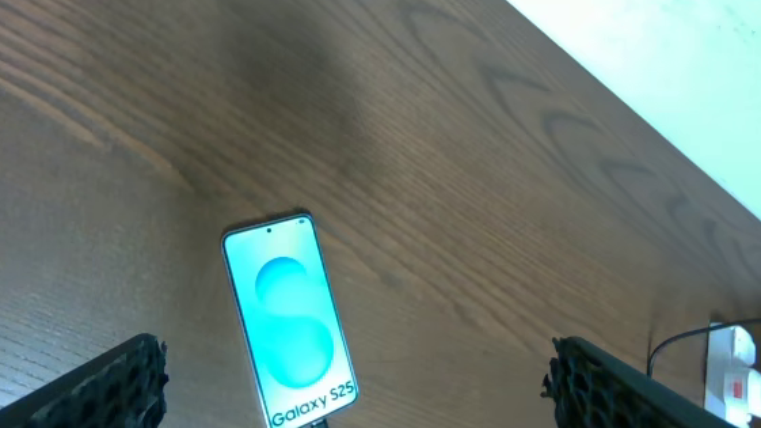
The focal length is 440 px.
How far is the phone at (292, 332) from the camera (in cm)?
31.6
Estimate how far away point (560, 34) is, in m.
0.515
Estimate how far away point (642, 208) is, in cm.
54.9
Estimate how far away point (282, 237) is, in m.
0.323
